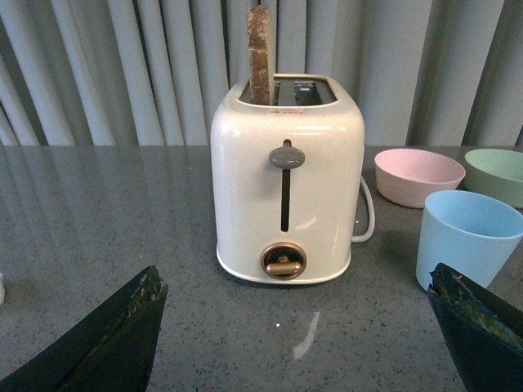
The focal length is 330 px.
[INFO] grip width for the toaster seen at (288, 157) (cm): 11.7
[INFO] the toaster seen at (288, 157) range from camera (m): 0.216
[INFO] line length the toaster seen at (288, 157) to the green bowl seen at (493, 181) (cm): 34.8
